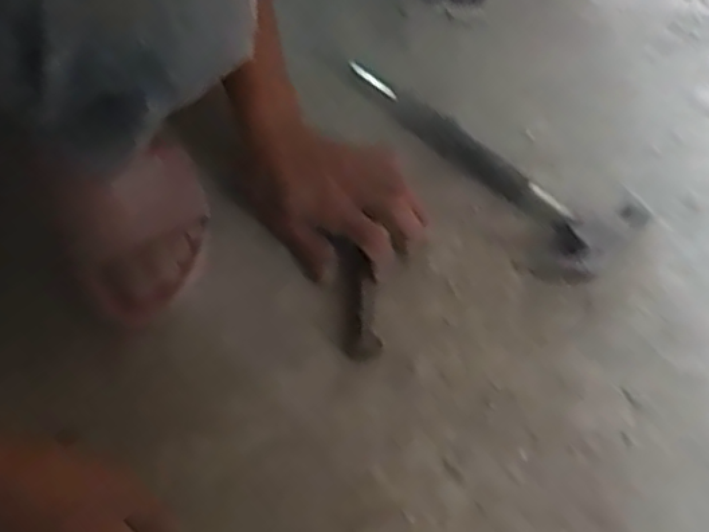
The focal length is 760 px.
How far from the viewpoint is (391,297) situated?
0.583m

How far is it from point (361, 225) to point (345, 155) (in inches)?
2.62

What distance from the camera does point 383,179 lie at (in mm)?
586

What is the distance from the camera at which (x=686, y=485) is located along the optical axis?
51.4 centimetres

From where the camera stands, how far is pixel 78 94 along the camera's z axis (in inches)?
11.48

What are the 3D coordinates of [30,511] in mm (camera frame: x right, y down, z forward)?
(-160, 121, 377)

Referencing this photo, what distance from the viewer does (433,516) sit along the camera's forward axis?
50.0 centimetres

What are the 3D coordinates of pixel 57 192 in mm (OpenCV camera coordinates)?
(-221, -54, 563)

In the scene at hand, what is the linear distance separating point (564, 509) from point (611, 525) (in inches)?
1.23

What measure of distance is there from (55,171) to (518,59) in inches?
16.51

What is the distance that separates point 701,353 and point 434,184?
243 mm

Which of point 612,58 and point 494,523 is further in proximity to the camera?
point 612,58

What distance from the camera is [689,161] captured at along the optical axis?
2.162 feet

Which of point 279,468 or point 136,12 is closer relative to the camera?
point 136,12

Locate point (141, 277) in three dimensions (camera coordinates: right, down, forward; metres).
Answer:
(-0.157, 0.008, 0.559)

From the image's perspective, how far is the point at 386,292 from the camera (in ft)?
1.923

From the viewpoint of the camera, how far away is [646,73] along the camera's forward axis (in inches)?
28.16

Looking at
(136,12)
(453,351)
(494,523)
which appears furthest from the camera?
(453,351)

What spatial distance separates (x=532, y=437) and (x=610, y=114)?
311 mm

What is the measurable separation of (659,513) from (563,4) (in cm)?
50.2

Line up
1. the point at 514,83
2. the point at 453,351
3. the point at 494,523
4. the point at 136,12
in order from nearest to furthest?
the point at 136,12 < the point at 494,523 < the point at 453,351 < the point at 514,83

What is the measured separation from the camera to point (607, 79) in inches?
27.66
